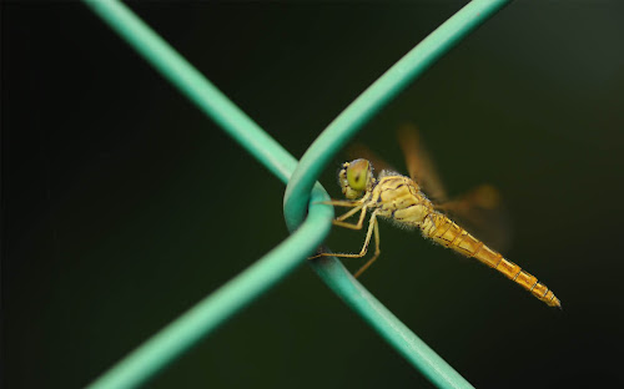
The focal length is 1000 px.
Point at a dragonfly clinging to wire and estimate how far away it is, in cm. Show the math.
Position in the image: (419, 211)
Edges: (342, 168), (559, 303)
Apparent size = √((559 − 342)² + (303 − 168)²) = 256 px
Real size ≈ 3.1 cm
Distance from the camera = focal length × real size / apparent size = 1000 × 3.1 / 256 = 12.1 cm
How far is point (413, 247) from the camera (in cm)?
14.2
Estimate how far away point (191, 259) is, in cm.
13.5
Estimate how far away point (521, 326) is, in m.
0.15
